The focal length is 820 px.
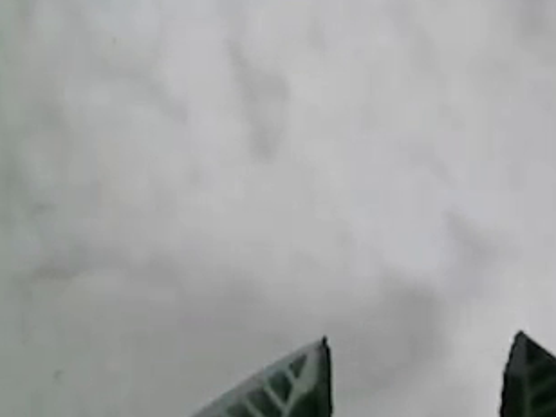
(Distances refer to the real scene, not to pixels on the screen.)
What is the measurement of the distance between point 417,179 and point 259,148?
0.027 meters

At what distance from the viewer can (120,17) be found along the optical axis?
0.139 m

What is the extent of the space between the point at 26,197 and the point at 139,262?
0.90 inches

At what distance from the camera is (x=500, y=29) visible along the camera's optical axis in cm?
12.3

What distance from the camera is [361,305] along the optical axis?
0.134m

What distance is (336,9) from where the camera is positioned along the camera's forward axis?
129mm

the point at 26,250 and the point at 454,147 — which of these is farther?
the point at 26,250

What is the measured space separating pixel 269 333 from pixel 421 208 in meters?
0.033

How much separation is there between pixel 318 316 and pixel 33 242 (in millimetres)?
51

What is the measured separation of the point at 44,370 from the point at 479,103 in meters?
0.088

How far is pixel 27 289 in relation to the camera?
0.149 meters

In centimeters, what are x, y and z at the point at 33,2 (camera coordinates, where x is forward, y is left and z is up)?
(14.2, 4.1, 3.4)

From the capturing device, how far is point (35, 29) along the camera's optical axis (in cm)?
14.3

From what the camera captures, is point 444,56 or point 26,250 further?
point 26,250

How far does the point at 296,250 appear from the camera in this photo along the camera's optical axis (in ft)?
0.444

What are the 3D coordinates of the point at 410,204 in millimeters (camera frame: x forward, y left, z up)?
(130, -21, 1)

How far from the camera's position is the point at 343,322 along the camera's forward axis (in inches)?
5.31

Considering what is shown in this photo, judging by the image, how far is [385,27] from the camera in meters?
0.128

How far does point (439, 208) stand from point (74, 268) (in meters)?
0.064

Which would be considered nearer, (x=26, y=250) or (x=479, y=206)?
(x=479, y=206)

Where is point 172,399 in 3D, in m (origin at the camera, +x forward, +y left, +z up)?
(0.144, 0.018, -0.033)
